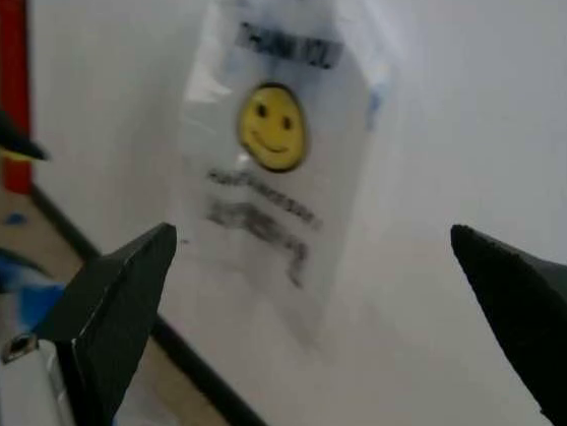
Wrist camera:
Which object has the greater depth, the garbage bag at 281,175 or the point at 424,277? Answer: the garbage bag at 281,175
